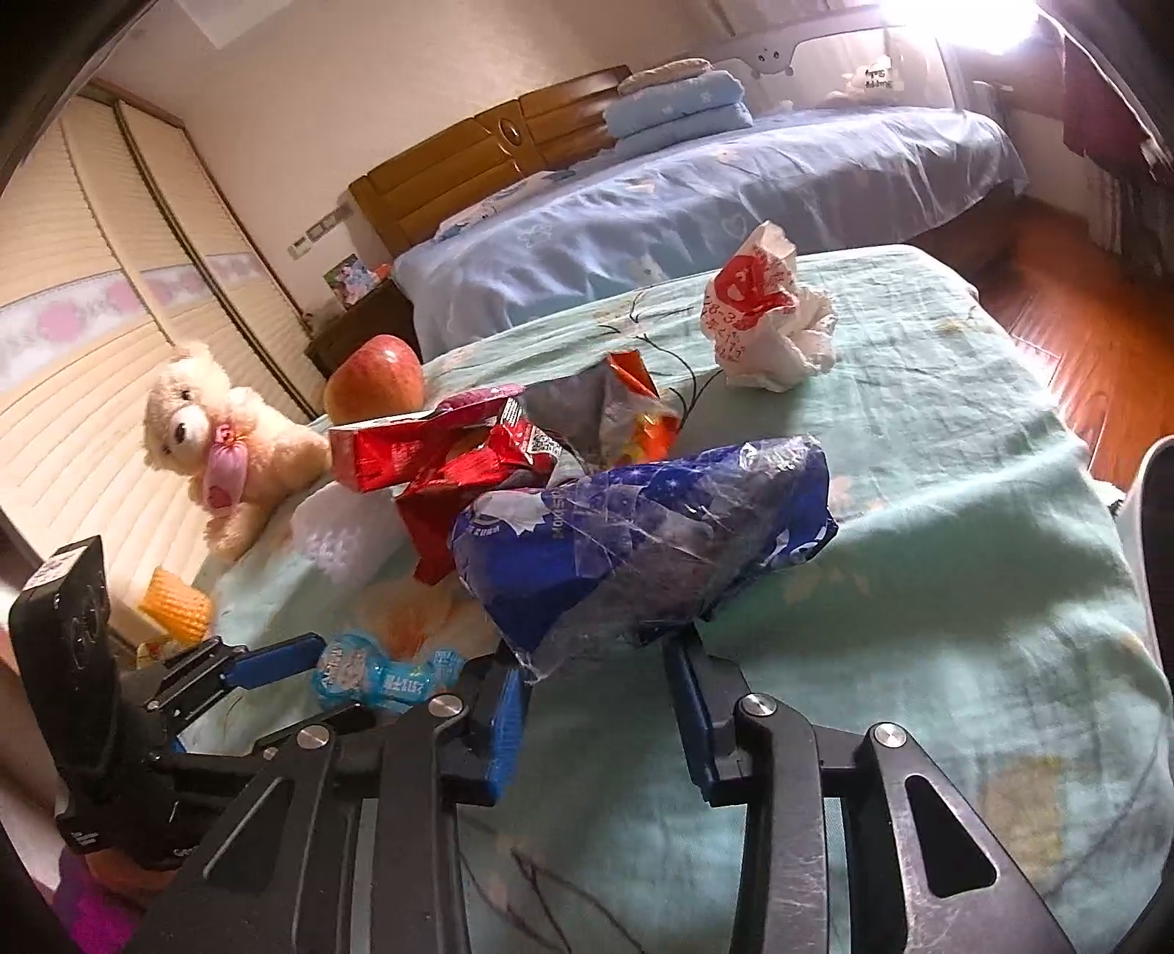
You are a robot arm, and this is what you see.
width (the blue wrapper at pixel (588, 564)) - 0.04 metres
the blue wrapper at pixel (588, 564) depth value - 0.10 metres
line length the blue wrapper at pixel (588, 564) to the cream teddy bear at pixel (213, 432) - 0.43 metres
